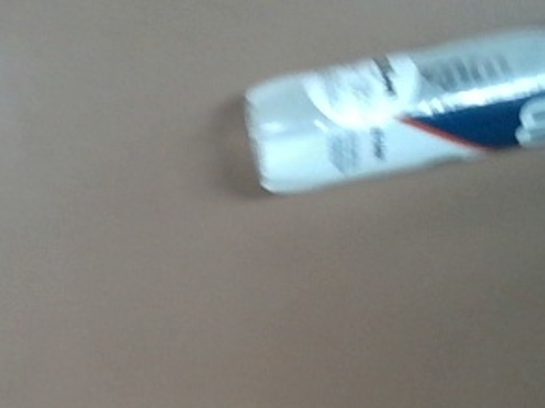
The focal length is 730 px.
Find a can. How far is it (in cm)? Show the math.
Location: (465, 101)
Edges: (417, 51), (438, 163)
Size in the image = √((438 − 417)² + (163 − 51)²) = 114 px
Physical size ≈ 7.1 cm
Depth = focal length × physical size / size in the image = 730 × 7.1 / 114 = 45.5 cm
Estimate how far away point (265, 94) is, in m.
0.467
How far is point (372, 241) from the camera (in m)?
0.545
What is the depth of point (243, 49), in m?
0.504
